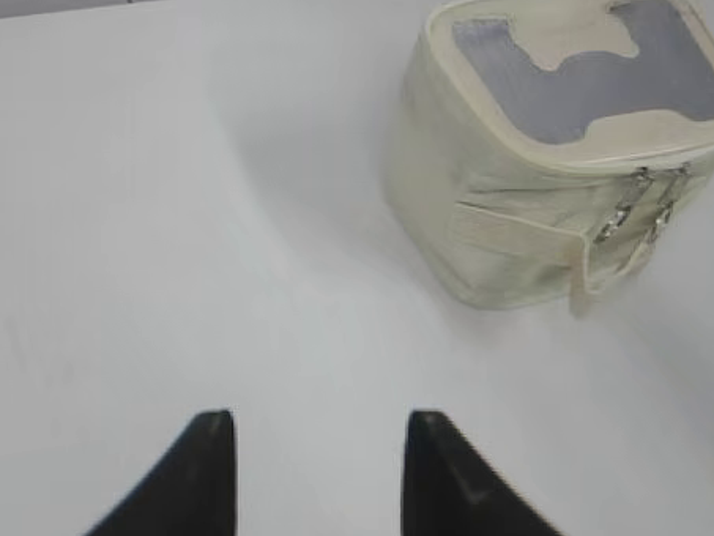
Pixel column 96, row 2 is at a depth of 0.678 m.
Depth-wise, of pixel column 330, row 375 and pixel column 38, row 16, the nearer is pixel column 330, row 375.
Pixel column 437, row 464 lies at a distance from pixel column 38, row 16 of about 0.642 m.
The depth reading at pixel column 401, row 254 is 0.524 m.
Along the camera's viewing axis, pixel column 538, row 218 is 0.445 m out.
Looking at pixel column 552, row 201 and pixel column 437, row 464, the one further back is pixel column 552, row 201.
